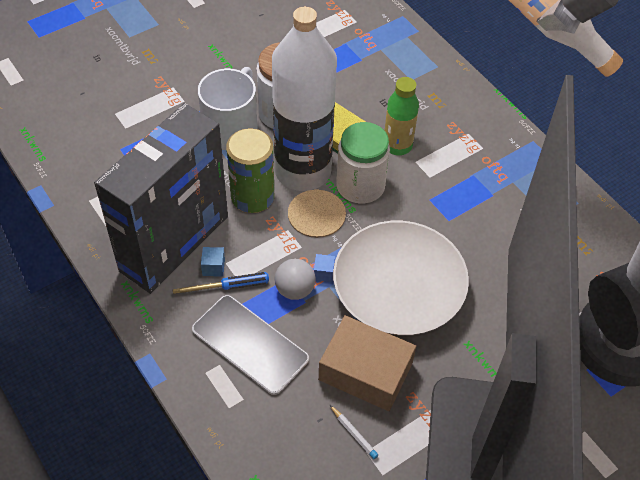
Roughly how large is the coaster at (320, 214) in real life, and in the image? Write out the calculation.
Real size ≈ 8.5 cm
Endpoints: (288, 214), (345, 214)
Size in pixels = 345 − 288 = 57 px
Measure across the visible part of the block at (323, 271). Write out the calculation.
Real size ≈ 3.5 cm
Endpoints: (322, 280), (325, 255)
Size in pixels = √((325 − 322)² + (280 − 255)²) = 25 px
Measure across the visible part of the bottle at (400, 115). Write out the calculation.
Real size ≈ 4.6 cm
Endpoints: (386, 113), (416, 118)
Size in pixels = √((416 − 386)² + (118 − 113)²) = 30 px
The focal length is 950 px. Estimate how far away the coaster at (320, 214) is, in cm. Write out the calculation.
Depth = focal length × real size ÷ size in pixels = 950 × 8.5 ÷ 57 = 141.7 cm
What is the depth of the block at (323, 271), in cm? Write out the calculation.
Depth = focal length × real size ÷ size in pixels = 950 × 3.5 ÷ 25 = 133.0 cm
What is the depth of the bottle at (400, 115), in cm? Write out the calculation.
Depth = focal length × real size ÷ size in pixels = 950 × 4.6 ÷ 30 = 145.7 cm
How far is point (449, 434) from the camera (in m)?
1.219
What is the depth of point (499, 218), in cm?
142.9
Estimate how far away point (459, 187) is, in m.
1.461
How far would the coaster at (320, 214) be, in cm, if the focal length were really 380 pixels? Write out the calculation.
Depth = focal length × real size ÷ size in pixels = 380 × 8.5 ÷ 57 = 56.7 cm
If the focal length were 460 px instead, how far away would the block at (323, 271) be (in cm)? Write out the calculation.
Depth = focal length × real size ÷ size in pixels = 460 × 3.5 ÷ 25 = 64.4 cm
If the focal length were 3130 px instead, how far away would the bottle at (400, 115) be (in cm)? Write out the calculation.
Depth = focal length × real size ÷ size in pixels = 3130 × 4.6 ÷ 30 = 479.9 cm
